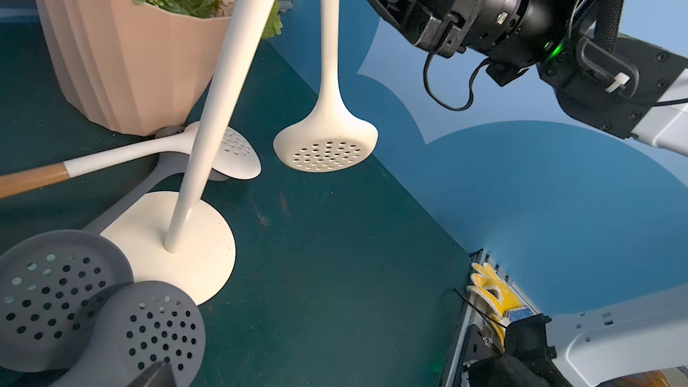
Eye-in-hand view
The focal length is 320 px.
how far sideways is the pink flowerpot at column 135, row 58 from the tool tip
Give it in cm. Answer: 19.3 to the left
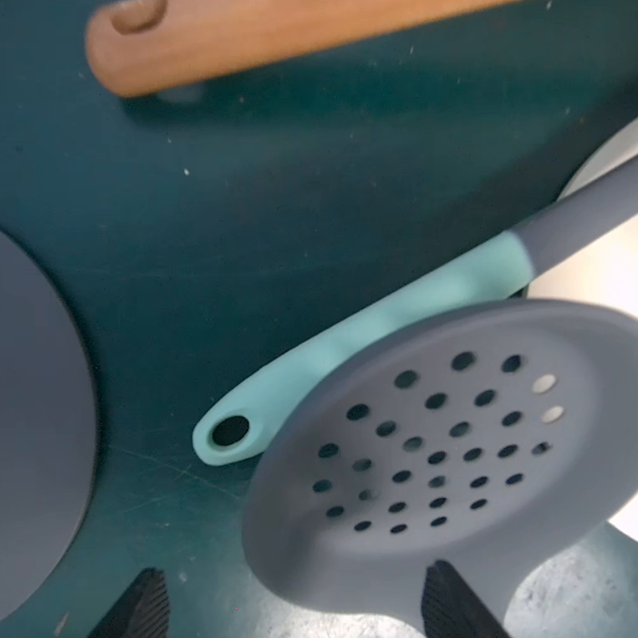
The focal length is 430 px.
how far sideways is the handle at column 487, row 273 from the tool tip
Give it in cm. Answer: 5.3 to the right
